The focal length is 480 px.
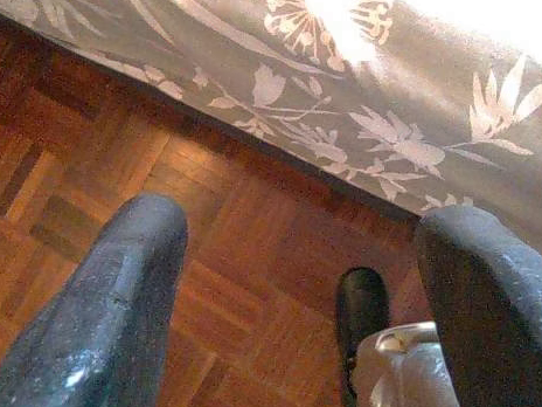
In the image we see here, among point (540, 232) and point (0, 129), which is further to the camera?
point (0, 129)

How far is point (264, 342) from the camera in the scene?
2.224 ft

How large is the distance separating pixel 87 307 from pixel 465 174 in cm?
32.9

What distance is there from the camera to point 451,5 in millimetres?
262

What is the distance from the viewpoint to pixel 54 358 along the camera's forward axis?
0.055m

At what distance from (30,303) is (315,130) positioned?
0.555m

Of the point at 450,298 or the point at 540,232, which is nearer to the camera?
the point at 450,298

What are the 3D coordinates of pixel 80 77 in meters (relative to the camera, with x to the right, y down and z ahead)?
(-0.309, -0.202, 0.746)

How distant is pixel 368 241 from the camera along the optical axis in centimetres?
67.7

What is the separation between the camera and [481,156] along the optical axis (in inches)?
12.14

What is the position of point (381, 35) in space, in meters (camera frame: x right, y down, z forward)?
(0.065, -0.100, 0.279)

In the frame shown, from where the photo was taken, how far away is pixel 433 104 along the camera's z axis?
29.0cm

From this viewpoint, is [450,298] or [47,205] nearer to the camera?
[450,298]

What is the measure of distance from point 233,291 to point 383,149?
0.383m

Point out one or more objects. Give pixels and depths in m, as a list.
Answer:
- wooden floor [33, 187]: 0.735 m

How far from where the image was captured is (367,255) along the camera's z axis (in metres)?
0.675

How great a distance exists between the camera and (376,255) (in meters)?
0.674

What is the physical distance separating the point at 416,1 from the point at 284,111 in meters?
0.160
